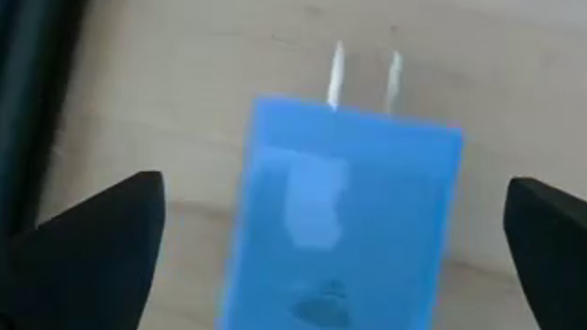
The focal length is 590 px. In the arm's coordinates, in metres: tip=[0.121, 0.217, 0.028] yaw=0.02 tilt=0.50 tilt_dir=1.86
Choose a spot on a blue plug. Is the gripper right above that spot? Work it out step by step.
Blue plug: pixel (338, 241)
Going straight down, the gripper lands at: (336, 195)
Error right in the image ~ 0.001 m
Error up in the image ~ -0.010 m
Image right, in the arm's axes = (cos(yaw), sin(yaw)) = (cos(0.02), sin(0.02)) = (1.000, 0.020)
Image up, in the arm's axes = (-sin(yaw), cos(yaw)) = (-0.020, 1.000)
Move = error right * image right + error up * image up = 0.001 * (1.000, 0.020) + (-0.010) * (-0.020, 1.000) = (0.001, -0.010) m
New position = tip + move = (0.121, 0.217) + (0.001, -0.010) = (0.122, 0.207) m
Length of the move = sqrt(0.001**2 + (-0.010)**2) = 0.010 m
Lined up (within 0.02 m)? 0.010 < 0.02, so yes
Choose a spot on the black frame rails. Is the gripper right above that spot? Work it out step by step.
Black frame rails: pixel (42, 37)
Going straight down, the gripper lands at: (336, 195)
Error right in the image ~ -0.078 m
Error up in the image ~ 0.042 m
Image right, in the arm's axes = (cos(yaw), sin(yaw)) = (cos(0.02), sin(0.02)) = (1.000, 0.020)
Image up, in the arm's axes = (-sin(yaw), cos(yaw)) = (-0.020, 1.000)
Move = error right * image right + error up * image up = -0.078 * (1.000, 0.020) + 0.042 * (-0.020, 1.000) = (-0.079, 0.040) m
New position = tip + move = (0.121, 0.217) + (-0.079, 0.040) = (0.042, 0.257) m
Length of the move = sqrt((-0.079)**2 + 0.040**2) = 0.089 m
Lined up (within 0.02 m)? 0.089 >= 0.02, so no
